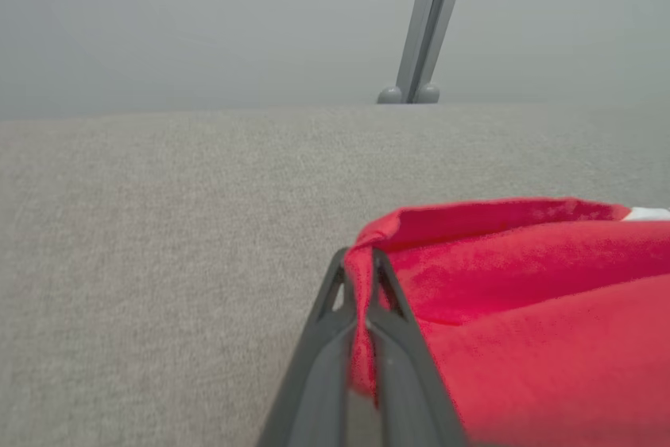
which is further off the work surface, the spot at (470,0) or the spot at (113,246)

The spot at (470,0) is higher.

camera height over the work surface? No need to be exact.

The camera is at 0.14 m.

